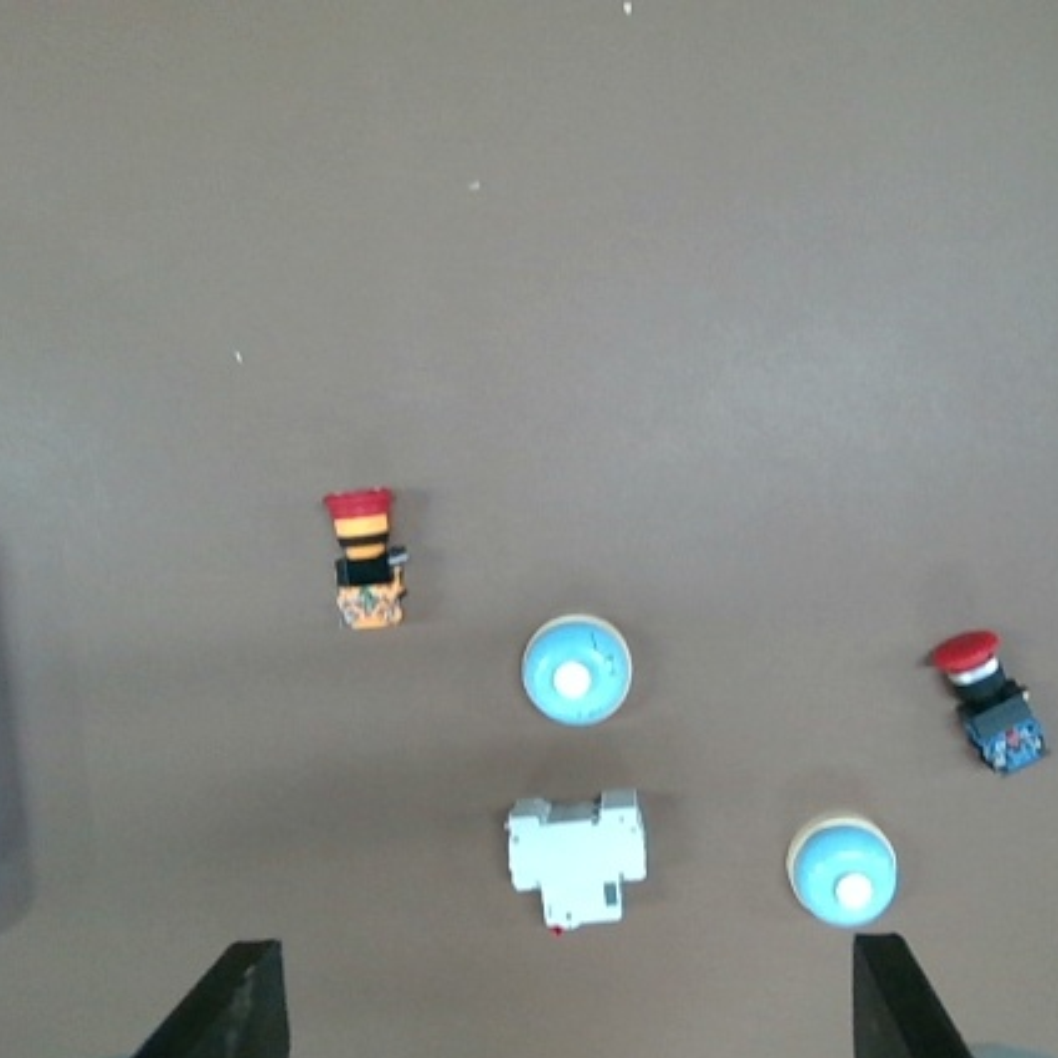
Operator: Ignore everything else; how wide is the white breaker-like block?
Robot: I'd put it at 3.0 in.
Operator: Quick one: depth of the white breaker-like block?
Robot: I'd say 21.7 in.
